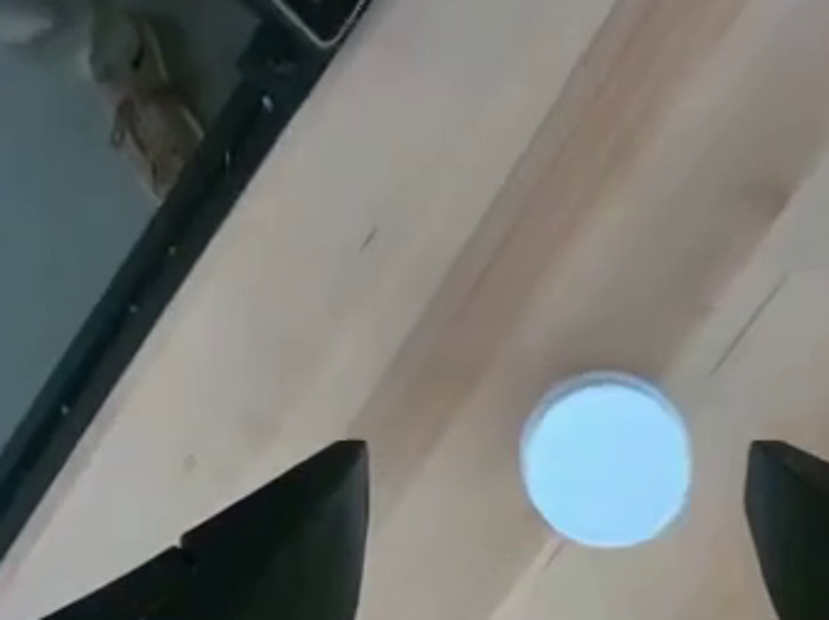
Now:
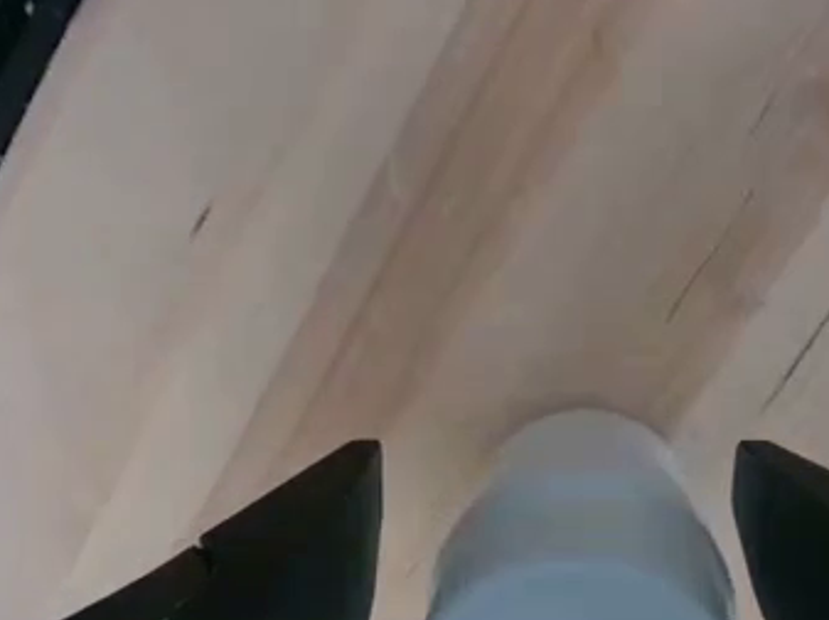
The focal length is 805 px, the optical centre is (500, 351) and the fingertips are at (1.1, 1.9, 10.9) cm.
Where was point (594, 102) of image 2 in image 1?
[618, 185]
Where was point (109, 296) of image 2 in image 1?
[303, 284]
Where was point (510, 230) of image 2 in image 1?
[563, 258]
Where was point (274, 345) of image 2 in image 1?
[409, 318]
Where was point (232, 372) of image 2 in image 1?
[381, 333]
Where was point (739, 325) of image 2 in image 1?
[699, 321]
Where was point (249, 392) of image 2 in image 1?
[391, 347]
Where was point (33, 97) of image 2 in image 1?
[265, 156]
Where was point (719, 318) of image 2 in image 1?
[688, 316]
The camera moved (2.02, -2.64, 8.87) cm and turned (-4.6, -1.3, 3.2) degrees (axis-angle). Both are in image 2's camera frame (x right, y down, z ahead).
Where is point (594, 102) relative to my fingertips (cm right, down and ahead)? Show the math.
In image 1: (618, 185)
Lens distortion: small
Corrected for the turn = (618, 185) rotated by (4.6, 1.3, -3.2) degrees = (628, 109)
Parallax in x = 628 − 594 = 34 px
Pixels from centre = 628 − 500 = 128 px
Depth = (focal length × move right − pixels from centre × move ahead) ÷ parallax = (805 × 2.02 − 128 × 8.87) ÷ 34 = (1626.1 − 1135.36) ÷ 34 = 490.74 ÷ 34 = 14.4 cm
Right of the camera = (x − centre x) × depth ÷ focal length = (594 − 500) × 14.4 ÷ 805 = 1.7 cm
Down from the camera = (y − centre y) × depth ÷ focal length = (102 − 351) × 14.4 ÷ 805 = -4.5 cm
From the fingertips = (right, down, depth) − fingertips = (1.7, -4.5, 14.4) − (1.1, 1.9, 10.9) = (0.6, -6.4, 3.5) cm
Would closing now pinch that exact spot? no
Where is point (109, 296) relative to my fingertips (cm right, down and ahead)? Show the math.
In image 1: (303, 284)
Lens distortion: small
Corrected for the turn = (303, 284) rotated by (4.6, 1.3, -3.2) degrees = (315, 230)
Parallax in x = 315 − 109 = 206 px
Pixels from centre = 315 − 500 = -185 px
Depth = (focal length × move right − pixels from centre × move ahead) ÷ parallax = (805 × 2.02 − (-185) × 8.87) ÷ 206 = (1626.1 − (-1640.95)) ÷ 206 = 3267.05 ÷ 206 = 15.9 cm
Right of the camera = (x − centre x) × depth ÷ focal length = (109 − 500) × 15.9 ÷ 805 = -7.7 cm
Down from the camera = (y − centre y) × depth ÷ focal length = (296 − 351) × 15.9 ÷ 805 = -1.1 cm
From the fingertips = (right, down, depth) − fingertips = (-7.7, -1.1, 15.9) − (1.1, 1.9, 10.9) = (-8.8, -3.0, 5.0) cm
Would closing now pinch that exact spot? no
